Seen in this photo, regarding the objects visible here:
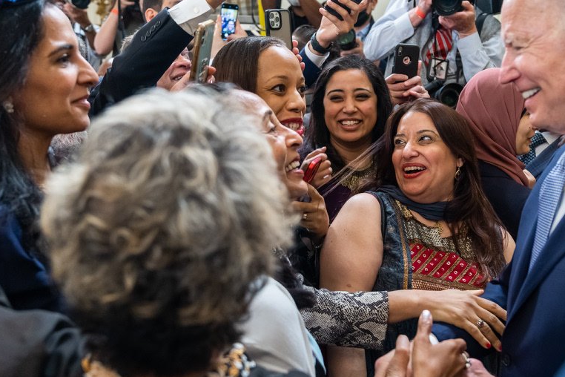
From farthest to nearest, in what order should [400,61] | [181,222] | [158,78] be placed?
[400,61]
[158,78]
[181,222]

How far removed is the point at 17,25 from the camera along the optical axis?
1333mm

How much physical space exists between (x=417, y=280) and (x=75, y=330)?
1.27 meters

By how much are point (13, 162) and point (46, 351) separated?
22.6 inches

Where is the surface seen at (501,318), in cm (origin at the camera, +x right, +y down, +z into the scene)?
(52, 31, 167)

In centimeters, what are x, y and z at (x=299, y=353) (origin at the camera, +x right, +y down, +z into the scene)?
(3, 25, 108)

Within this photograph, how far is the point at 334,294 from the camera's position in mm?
1808

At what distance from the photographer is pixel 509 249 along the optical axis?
6.97ft

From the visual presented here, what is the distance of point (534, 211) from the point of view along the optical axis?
1538mm

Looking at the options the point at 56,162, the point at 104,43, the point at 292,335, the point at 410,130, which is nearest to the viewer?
the point at 292,335

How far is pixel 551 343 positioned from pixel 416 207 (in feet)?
2.83

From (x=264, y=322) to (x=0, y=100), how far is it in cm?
67

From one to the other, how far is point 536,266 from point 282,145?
57 cm

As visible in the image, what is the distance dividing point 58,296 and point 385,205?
1.14m

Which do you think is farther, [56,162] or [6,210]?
[56,162]

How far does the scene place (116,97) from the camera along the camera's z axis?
1.91 metres

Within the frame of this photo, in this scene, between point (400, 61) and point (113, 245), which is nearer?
point (113, 245)

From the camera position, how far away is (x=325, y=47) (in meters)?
2.88

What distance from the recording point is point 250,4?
14.8 feet

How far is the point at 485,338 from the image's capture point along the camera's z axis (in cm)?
163

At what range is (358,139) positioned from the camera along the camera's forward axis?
266 cm

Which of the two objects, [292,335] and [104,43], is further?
[104,43]

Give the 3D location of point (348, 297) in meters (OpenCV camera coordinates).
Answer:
(0.17, 0.28, 1.81)
